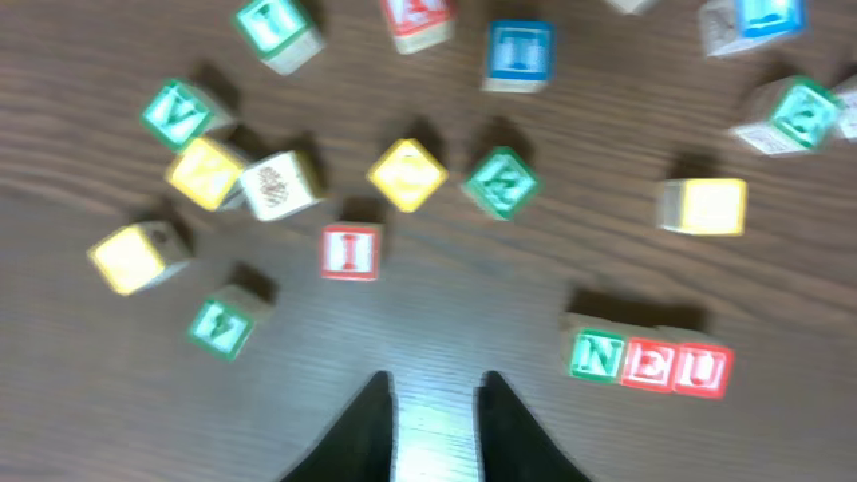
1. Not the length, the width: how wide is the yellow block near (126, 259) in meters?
0.033 m
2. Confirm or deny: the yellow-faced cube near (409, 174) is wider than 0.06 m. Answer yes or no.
no
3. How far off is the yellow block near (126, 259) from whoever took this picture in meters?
0.244 m
